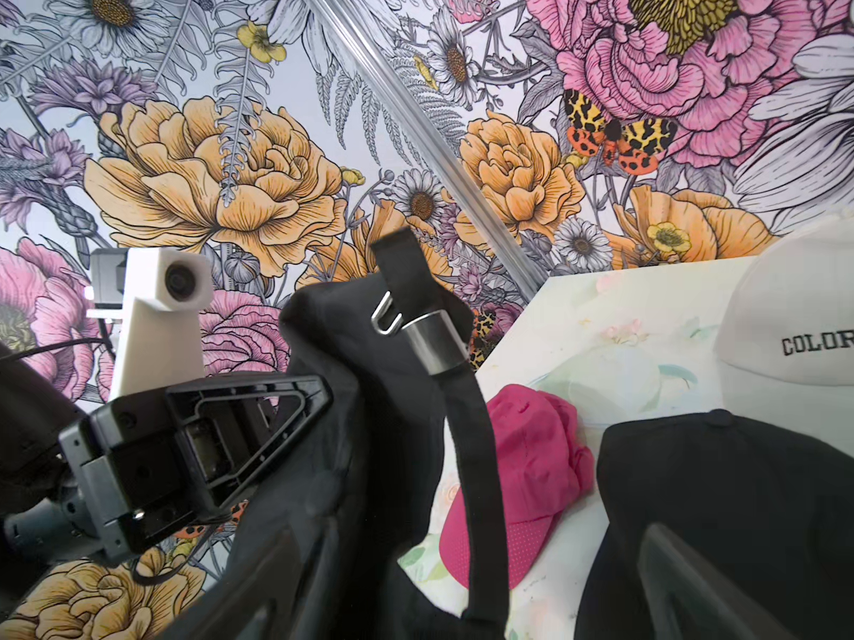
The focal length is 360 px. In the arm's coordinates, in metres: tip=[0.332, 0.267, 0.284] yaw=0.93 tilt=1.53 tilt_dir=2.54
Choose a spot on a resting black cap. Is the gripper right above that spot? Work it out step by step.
Resting black cap: at (811, 529)
Spot straight below the gripper: below the image
Error right in the image ≈ 0.083 m
Error up in the image ≈ 0.062 m
Image right, in the arm's axes = (cos(yaw), sin(yaw)) = (cos(0.93), sin(0.93)) = (0.598, 0.802)
Image up, in the arm's axes = (-sin(yaw), cos(yaw)) = (-0.802, 0.598)
Move = error right × image right + error up × image up = 0.083 × (0.598, 0.802) + 0.062 × (-0.802, 0.598) = (0.000, 0.104) m
New position = tip + move = (0.332, 0.267) + (0.000, 0.104) = (0.332, 0.371) m
Length of the move = √(0.000² + 0.104²) = 0.104 m
Lined up (within 0.02 m)? 0.104 ≥ 0.02, so no
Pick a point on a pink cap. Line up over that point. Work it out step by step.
Pink cap: at (548, 468)
Spot straight below the gripper: below the image
Error right in the image ≈ -0.076 m
Error up in the image ≈ 0.214 m
Image right, in the arm's axes = (cos(yaw), sin(yaw)) = (cos(0.93), sin(0.93)) = (0.598, 0.802)
Image up, in the arm's axes = (-sin(yaw), cos(yaw)) = (-0.802, 0.598)
Move = error right × image right + error up × image up = -0.076 × (0.598, 0.802) + 0.214 × (-0.802, 0.598) = (-0.217, 0.067) m
New position = tip + move = (0.332, 0.267) + (-0.217, 0.067) = (0.115, 0.334) m
Length of the move = √((-0.217)² + 0.067²) = 0.227 m
Lined up before the move (within 0.02 m)? 0.227 ≥ 0.02, so no
